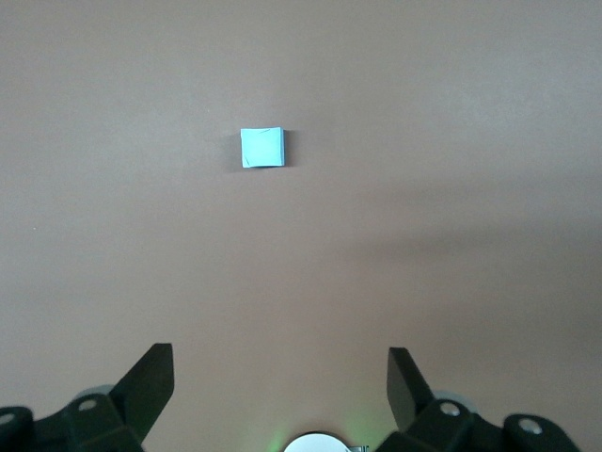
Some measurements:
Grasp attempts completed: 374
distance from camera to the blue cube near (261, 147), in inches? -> 22.2 inches
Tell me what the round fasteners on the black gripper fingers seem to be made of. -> Metal, by the look of them
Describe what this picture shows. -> A small light blue block sits on a plain greyish-beige surface, with two black gripper fingers and part of a round white object at the bottom edge.
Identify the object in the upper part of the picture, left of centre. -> It is a small light blue block.
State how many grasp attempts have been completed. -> 374 grasp attempts
